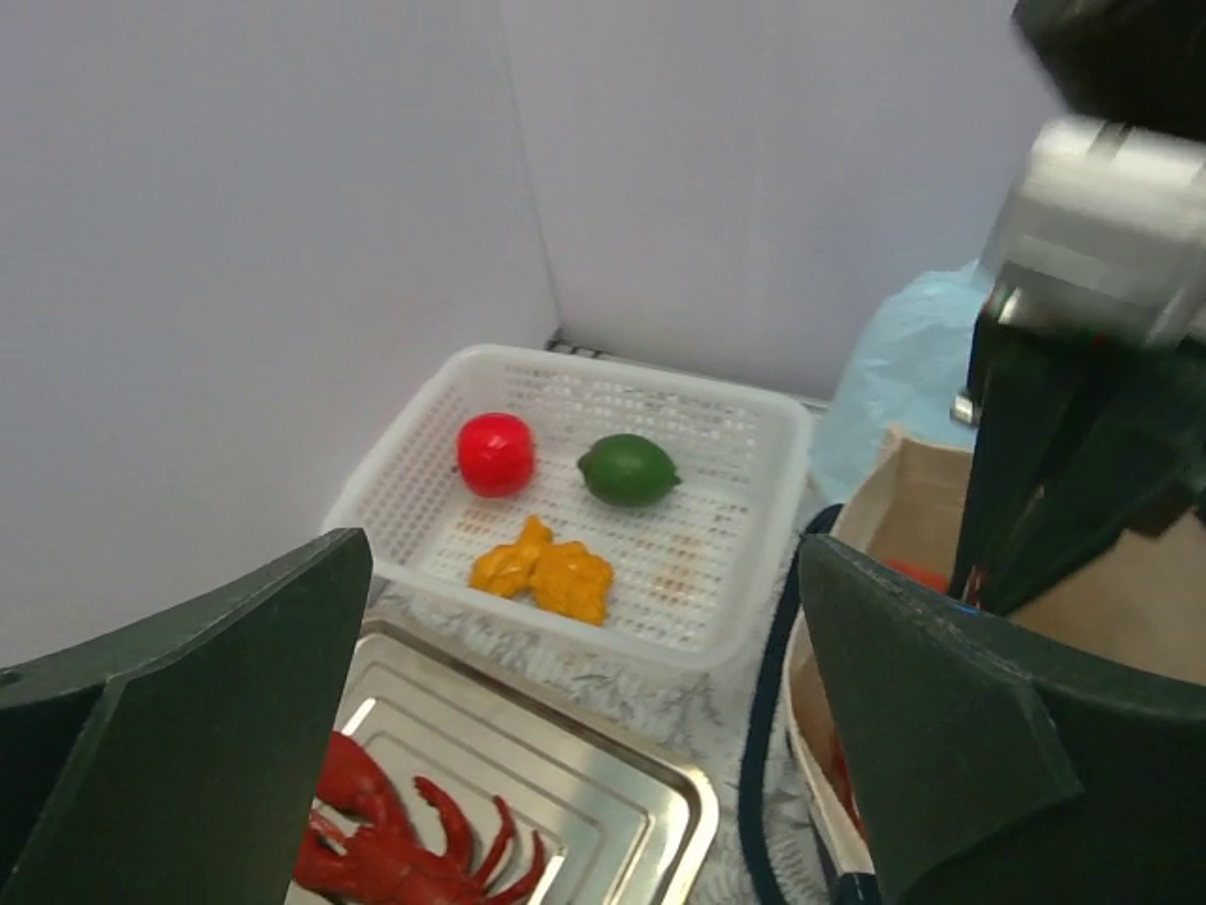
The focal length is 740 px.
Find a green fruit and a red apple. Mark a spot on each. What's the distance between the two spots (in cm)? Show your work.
Green fruit: at (628, 470), depth ≈ 64.6 cm
Red apple: at (494, 453), depth ≈ 66.6 cm
Offset in the image plane ≈ 12.0 cm
Depth offset = 66.6 - 64.6 = 2.0 cm
Distance = √(offset in the image plane² + depth offset²) = √(12.0² + 2.0²) = 12.2 cm
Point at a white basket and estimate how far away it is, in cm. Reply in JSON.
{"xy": [756, 453], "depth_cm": 64.9}
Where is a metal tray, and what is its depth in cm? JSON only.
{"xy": [620, 753], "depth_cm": 54.1}
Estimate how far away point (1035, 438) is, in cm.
20.8
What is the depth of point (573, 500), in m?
0.704
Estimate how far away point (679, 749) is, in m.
0.539
